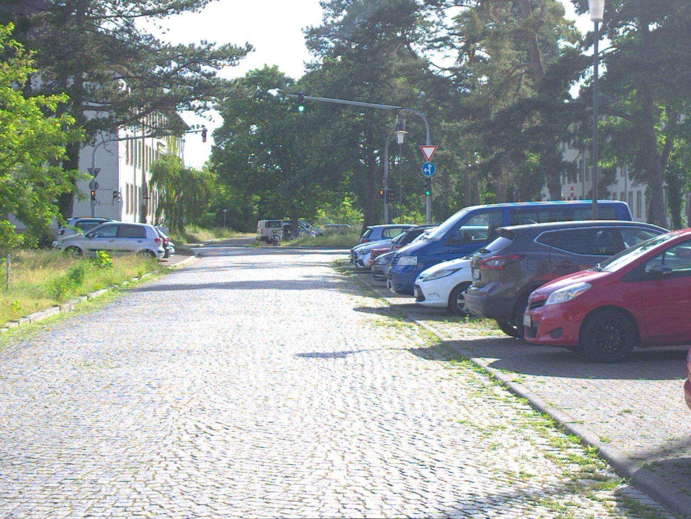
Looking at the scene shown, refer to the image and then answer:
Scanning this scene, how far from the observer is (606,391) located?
13.8 m

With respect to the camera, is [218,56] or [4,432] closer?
[4,432]

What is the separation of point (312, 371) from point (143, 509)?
24.2 ft

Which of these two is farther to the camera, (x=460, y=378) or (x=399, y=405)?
(x=460, y=378)

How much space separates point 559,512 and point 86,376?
745cm

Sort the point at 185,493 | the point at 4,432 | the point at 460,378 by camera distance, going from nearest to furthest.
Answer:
the point at 185,493, the point at 4,432, the point at 460,378

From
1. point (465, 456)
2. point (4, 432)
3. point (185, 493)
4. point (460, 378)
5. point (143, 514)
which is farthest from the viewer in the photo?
point (460, 378)

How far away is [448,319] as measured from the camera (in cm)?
2388

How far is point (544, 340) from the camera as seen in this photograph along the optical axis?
16.7 metres

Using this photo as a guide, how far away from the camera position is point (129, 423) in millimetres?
10870

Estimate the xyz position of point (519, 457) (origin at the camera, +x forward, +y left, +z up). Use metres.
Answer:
(9.81, -1.16, -1.31)

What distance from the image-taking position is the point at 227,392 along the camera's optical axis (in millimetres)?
12878

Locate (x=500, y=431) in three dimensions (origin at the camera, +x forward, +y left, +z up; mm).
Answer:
(11008, -1151, -1269)

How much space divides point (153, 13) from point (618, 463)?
65021mm

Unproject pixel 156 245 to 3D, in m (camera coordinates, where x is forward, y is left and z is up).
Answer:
(50.51, 6.45, 0.49)

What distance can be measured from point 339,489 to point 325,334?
11303 mm

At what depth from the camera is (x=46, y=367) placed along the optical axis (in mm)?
15216

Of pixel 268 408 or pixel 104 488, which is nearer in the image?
pixel 104 488

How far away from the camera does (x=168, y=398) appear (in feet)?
40.7

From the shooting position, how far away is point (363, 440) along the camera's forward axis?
33.3 ft

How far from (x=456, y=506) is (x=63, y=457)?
9.18 feet

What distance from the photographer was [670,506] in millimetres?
8389

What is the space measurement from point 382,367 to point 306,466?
21.5ft
